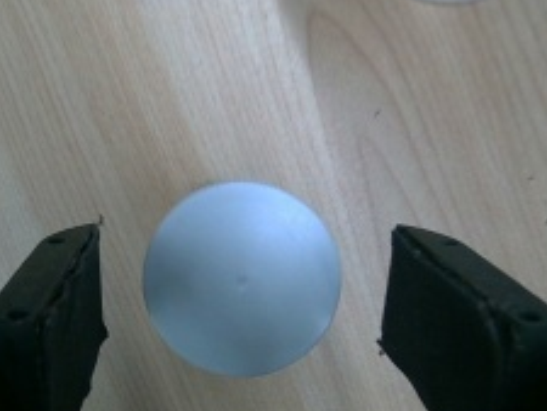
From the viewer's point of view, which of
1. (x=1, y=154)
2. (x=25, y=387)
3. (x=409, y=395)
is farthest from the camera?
(x=409, y=395)

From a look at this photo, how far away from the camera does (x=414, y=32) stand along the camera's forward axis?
0.533 feet

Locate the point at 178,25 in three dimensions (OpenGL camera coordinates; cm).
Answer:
(-2.8, 5.2, -15.4)

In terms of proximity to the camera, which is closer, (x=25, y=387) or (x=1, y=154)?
(x=25, y=387)

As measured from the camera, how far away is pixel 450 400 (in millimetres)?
82

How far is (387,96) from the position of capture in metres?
0.163

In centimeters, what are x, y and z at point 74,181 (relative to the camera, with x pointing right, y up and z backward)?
(-6.0, 0.7, -15.2)

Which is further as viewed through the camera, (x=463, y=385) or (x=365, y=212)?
(x=365, y=212)

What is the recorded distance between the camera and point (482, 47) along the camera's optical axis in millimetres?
165

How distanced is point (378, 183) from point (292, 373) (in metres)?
0.063

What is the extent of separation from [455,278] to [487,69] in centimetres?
10.2

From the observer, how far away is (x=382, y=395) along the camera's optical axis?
16.8cm

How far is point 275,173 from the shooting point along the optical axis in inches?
6.29

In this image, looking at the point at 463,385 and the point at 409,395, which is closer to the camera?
the point at 463,385

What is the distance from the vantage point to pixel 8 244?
0.151m

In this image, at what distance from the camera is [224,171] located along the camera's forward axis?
0.158 metres

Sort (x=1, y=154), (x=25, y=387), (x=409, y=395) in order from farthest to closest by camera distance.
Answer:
1. (x=409, y=395)
2. (x=1, y=154)
3. (x=25, y=387)

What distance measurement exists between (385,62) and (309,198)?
45mm

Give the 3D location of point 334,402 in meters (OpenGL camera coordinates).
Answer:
(0.018, -0.061, -0.166)

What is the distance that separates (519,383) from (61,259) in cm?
6.9

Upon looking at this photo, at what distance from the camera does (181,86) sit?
0.155m

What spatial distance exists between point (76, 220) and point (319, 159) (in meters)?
0.075

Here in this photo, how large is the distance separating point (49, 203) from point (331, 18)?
0.099 metres
